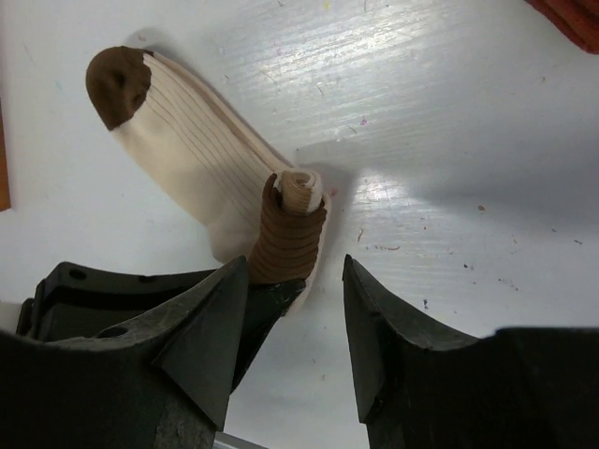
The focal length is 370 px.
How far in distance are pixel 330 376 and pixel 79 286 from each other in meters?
0.17

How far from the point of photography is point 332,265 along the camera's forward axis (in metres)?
0.22

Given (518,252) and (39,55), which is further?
(39,55)

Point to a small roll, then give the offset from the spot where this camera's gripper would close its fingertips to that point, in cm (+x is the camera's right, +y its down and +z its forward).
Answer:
(288, 234), offset (-0.4, -1.3, 3.7)

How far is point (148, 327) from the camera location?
79mm

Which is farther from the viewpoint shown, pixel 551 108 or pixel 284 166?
pixel 284 166

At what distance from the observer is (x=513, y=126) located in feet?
0.48

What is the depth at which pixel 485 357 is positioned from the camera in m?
0.04

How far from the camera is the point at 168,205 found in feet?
0.88

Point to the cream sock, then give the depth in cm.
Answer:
(191, 154), 23.0 cm

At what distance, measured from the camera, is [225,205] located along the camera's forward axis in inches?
9.40

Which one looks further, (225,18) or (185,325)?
(225,18)

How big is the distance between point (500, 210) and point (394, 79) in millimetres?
74

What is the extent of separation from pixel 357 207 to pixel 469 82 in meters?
0.08

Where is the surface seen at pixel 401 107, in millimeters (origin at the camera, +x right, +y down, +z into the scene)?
(42, -52, 164)

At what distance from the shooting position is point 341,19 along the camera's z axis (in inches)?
6.31

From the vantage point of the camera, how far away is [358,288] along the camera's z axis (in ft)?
0.35

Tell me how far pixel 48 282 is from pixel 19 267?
378mm

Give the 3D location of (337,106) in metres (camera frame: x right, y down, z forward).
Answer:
(0.015, -0.056, 0.177)
